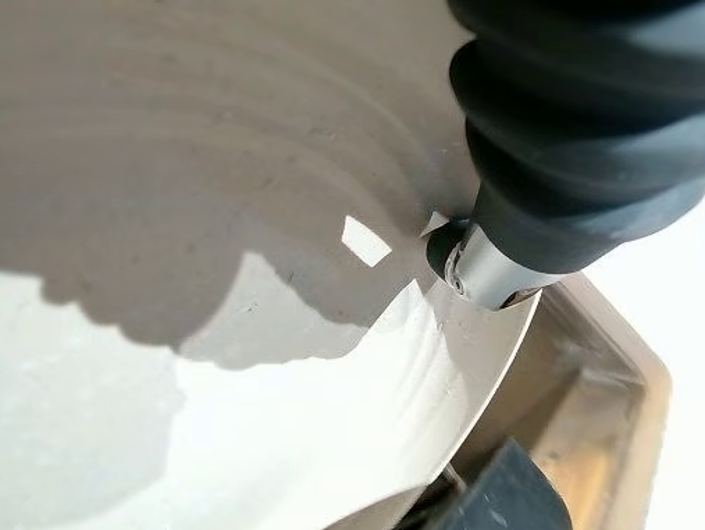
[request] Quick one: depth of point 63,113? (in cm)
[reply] Close to 16 cm.
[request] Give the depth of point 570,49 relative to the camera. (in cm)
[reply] About 6 cm from the camera.
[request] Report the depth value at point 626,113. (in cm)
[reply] About 9 cm.
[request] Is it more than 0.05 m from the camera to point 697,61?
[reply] yes
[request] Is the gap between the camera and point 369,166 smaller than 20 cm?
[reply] yes
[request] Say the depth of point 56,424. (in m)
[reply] Roughly 0.18 m.
